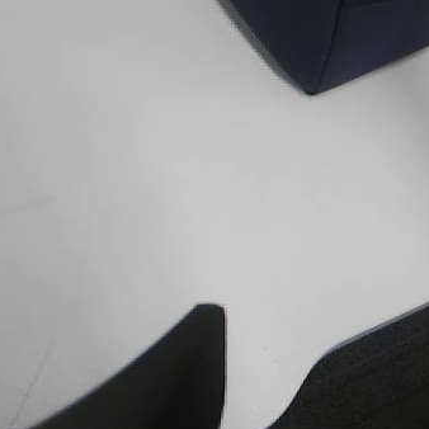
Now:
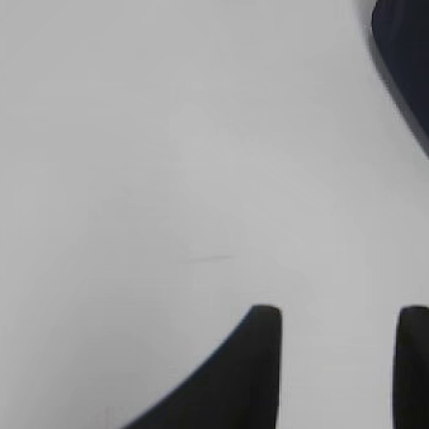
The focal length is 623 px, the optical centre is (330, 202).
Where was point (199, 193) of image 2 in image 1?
[9, 132]
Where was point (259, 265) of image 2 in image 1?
[95, 201]
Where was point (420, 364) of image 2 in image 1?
on the gripper
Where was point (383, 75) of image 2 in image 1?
out of view
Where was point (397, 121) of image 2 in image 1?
[217, 14]
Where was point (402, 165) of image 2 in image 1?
[230, 64]
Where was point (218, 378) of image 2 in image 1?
on the gripper
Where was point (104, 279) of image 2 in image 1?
out of view
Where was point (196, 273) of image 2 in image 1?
[25, 223]
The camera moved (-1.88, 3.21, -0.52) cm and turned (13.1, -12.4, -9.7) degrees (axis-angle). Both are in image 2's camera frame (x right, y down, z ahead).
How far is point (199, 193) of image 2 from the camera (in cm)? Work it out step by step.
Same point in image 1: (9, 132)
Lens distortion: small
Without the rotation = (9, 132) rotated by (-13.1, 12.4, 9.7) degrees = (169, 237)
Shift in y = 237 − 193 = 44 px
Pixels from centre = 237 − 202 = 35 px
Depth = (focal length × move down − pixels from centre × move ahead) ÷ shift = (623 × 3.21 − 35 × (-0.52)) ÷ 44 = (1999.83 − (-18.2)) ÷ 44 = 2018.03 ÷ 44 = 45.9 cm
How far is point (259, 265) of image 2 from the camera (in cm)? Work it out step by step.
Same point in image 1: (95, 201)
Lens distortion: small
Without the rotation = (95, 201) rotated by (-13.1, 12.4, 9.7) degrees = (228, 314)
Shift in y = 314 − 265 = 49 px
Pixels from centre = 314 − 202 = 112 px
Depth = (focal length × move down − pixels from centre × move ahead) ÷ shift = (623 × 3.21 − 112 × (-0.52)) ÷ 49 = (1999.83 − (-58.24)) ÷ 49 = 2058.07 ÷ 49 = 42.0 cm
